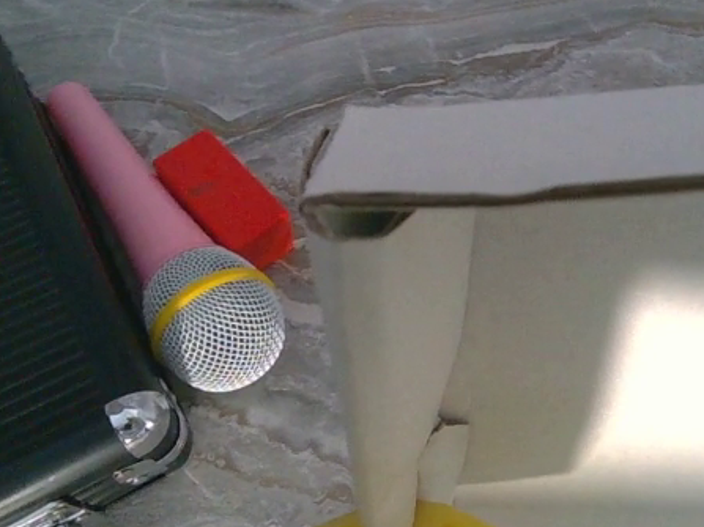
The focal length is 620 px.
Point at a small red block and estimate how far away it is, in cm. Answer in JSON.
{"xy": [199, 170], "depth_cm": 26.6}
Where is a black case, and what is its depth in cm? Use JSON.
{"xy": [24, 409], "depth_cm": 18.5}
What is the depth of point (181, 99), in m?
0.319
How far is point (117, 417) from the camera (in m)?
0.185
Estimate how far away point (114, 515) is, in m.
0.236
